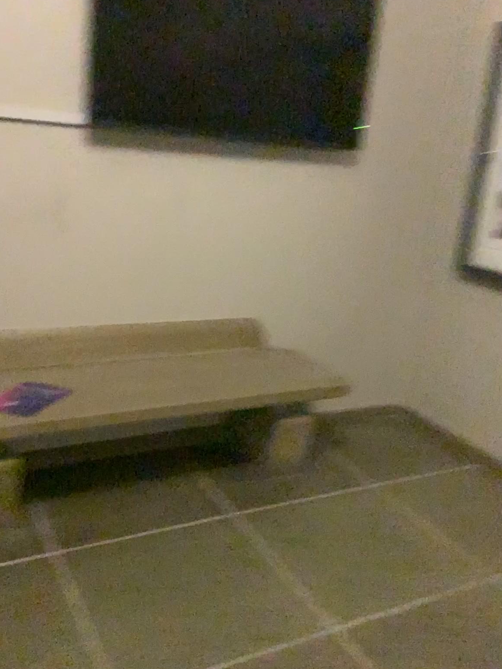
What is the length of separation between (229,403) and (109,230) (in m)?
0.85

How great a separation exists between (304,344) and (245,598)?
1.54 metres

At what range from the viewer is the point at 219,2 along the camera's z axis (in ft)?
8.82

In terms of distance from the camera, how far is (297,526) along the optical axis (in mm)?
2671

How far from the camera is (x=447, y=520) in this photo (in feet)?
9.27

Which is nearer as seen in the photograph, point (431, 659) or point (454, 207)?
point (431, 659)

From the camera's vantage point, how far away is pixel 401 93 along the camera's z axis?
132 inches

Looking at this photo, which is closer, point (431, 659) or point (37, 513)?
point (431, 659)

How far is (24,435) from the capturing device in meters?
2.32

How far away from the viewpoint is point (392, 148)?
11.2ft

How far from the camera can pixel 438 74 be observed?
3373 mm

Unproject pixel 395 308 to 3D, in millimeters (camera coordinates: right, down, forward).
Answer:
(768, -138, 3691)

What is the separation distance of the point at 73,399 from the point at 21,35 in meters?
1.30

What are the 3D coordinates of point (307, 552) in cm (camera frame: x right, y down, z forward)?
(20, 78, 251)

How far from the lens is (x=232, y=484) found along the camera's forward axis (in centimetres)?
293

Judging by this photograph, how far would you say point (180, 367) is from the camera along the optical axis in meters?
2.91

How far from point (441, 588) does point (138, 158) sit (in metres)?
1.96

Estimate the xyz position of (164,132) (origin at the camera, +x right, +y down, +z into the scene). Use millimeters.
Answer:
(-345, -806, 2763)

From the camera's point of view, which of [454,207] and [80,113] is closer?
[80,113]

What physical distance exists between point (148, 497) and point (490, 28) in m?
2.52

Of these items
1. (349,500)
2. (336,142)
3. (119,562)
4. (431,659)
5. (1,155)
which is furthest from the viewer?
(336,142)

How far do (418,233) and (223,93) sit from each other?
1.32 meters

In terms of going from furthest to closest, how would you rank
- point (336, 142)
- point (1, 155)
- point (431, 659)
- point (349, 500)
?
point (336, 142)
point (349, 500)
point (1, 155)
point (431, 659)
